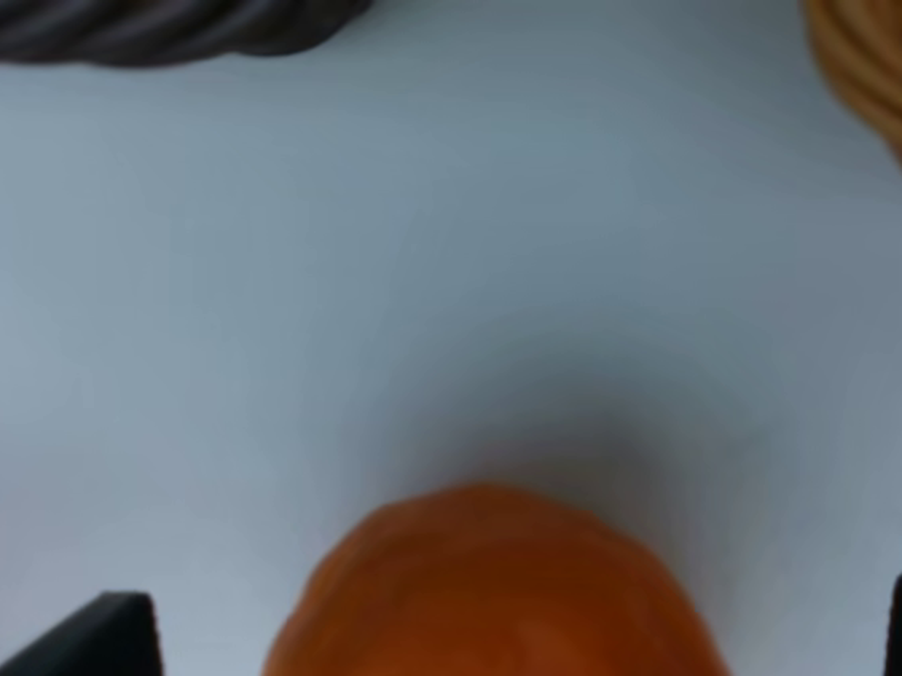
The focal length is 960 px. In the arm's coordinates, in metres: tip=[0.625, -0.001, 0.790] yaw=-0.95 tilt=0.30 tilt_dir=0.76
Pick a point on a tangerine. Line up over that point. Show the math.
Tangerine: at (498, 636)
Spot straight below the gripper: (526, 612)
Offset right in the image ≈ -0.004 m
Offset up in the image ≈ -0.003 m
Image right, in the arm's axes = (cos(yaw), sin(yaw)) = (cos(-0.95), sin(-0.95)) = (0.582, -0.813)
Image up, in the arm's axes = (-sin(yaw), cos(yaw)) = (0.813, 0.582)
Move = offset right × image right + offset up × image up = -0.004 × (0.582, -0.813) + (-0.003) × (0.813, 0.582) = (-0.005, 0.002) m
New position = tip + move = (0.625, -0.001) + (-0.005, 0.002) = (0.620, 0.001) m
Length of the move = √((-0.005)² + 0.002²) = 0.005 m
Lined up already (within 0.02 m)? 0.005 < 0.02, so yes
